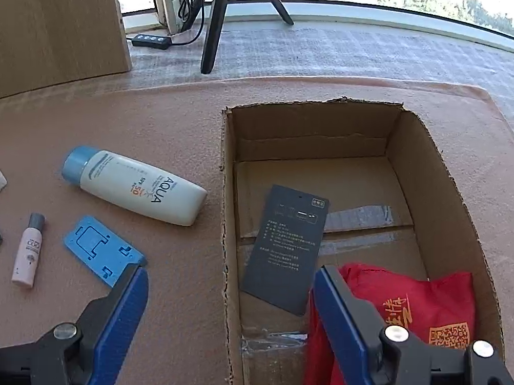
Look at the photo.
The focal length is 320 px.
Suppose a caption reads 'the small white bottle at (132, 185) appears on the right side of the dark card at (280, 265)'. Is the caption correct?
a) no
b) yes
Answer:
a) no
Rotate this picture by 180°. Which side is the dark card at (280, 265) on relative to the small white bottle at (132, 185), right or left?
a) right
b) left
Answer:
b) left
